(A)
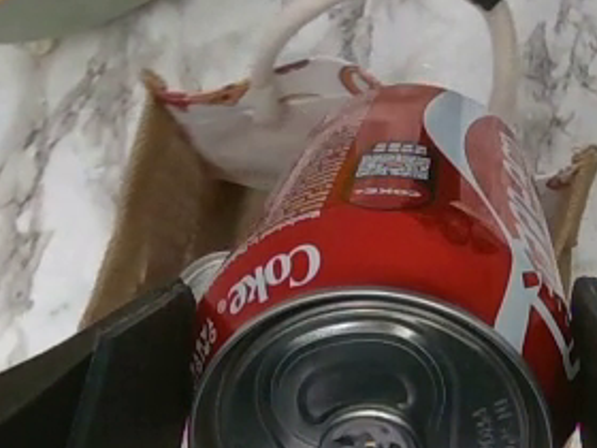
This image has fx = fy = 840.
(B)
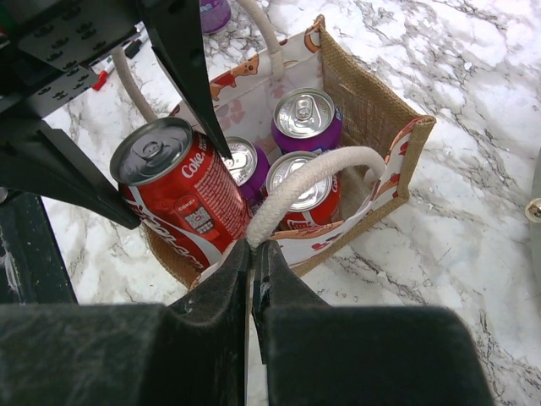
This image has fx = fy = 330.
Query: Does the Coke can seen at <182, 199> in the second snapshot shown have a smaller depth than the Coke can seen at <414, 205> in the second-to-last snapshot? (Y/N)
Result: N
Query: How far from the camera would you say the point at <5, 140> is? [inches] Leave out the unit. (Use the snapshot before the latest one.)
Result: 21.4
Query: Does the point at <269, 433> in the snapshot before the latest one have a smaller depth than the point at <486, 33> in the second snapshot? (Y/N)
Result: Y
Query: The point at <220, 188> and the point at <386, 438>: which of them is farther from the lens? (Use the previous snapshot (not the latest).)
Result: point at <220, 188>
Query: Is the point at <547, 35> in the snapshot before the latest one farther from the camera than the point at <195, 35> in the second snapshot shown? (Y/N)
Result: Y
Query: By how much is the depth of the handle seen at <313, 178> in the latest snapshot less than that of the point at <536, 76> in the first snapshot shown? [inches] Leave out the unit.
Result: 14.1
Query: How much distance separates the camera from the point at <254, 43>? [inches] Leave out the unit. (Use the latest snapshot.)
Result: 19.4
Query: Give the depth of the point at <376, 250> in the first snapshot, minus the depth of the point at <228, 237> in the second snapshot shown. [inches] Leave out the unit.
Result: -4.1
